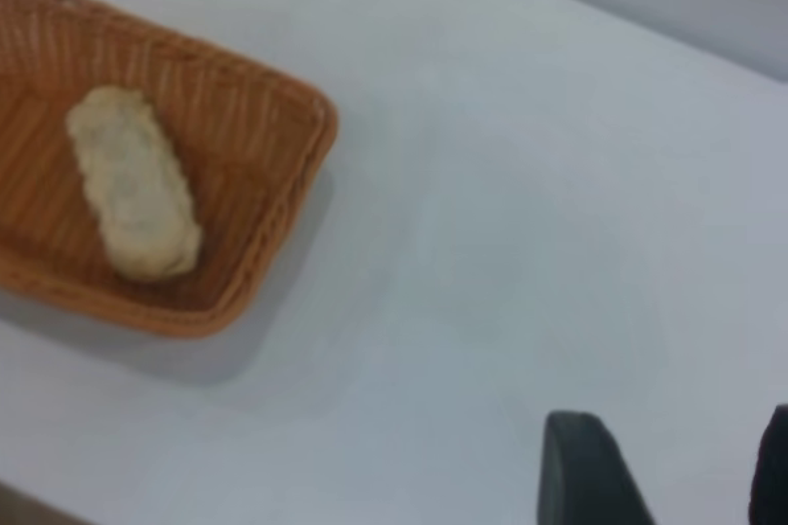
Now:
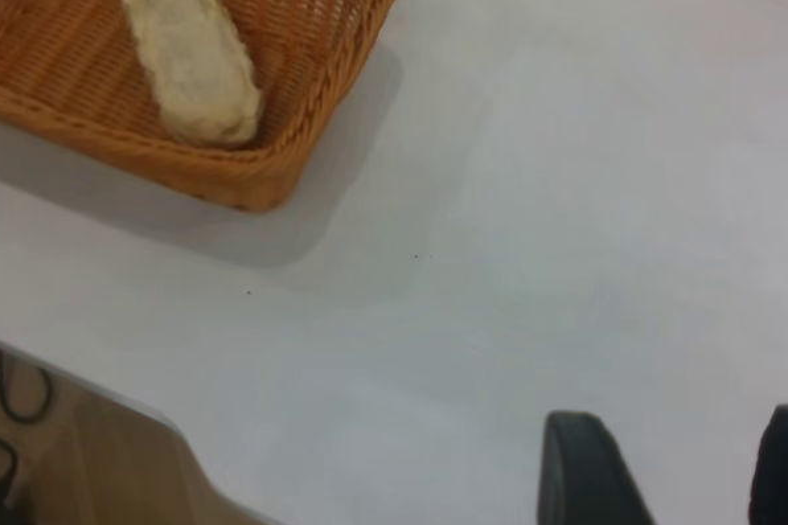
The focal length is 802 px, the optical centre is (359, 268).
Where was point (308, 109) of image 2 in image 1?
[247, 270]
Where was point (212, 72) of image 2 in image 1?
[156, 211]
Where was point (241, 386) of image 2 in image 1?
[180, 509]
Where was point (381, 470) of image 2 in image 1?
out of view
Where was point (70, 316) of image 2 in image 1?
[20, 441]
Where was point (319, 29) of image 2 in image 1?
[256, 154]
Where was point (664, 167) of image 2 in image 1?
[561, 290]
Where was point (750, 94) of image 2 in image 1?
[639, 218]
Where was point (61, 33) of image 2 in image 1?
[7, 150]
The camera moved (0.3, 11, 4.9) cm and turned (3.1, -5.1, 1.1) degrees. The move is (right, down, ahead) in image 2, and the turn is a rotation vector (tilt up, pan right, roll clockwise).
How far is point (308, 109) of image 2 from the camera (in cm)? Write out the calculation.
Same point in image 1: (247, 270)
Lens distortion: small
Corrected for the turn = (247, 270) rotated by (-3.1, 5.1, -1.1) degrees = (319, 315)
Disparity in y = 315 − 109 = 206 px
Pixels from centre = 315 − 268 = 47 px
Depth = (focal length × move down − pixels from centre × move ahead) ÷ disparity = (802 × 11 − 47 × 4.9) ÷ 206 = (8822 − 230.3) ÷ 206 = 8591.7 ÷ 206 = 41.7 cm
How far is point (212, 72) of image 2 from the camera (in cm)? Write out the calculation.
Same point in image 1: (156, 211)
Lens distortion: small
Corrected for the turn = (156, 211) rotated by (-3.1, 5.1, -1.1) degrees = (230, 258)
Disparity in y = 258 − 72 = 186 px
Pixels from centre = 258 − 268 = -10 px
Depth = (focal length × move down − pixels from centre × move ahead) ÷ disparity = (802 × 11 − (-10) × 4.9) ÷ 186 = (8822 − (-49)) ÷ 186 = 8871 ÷ 186 = 47.7 cm
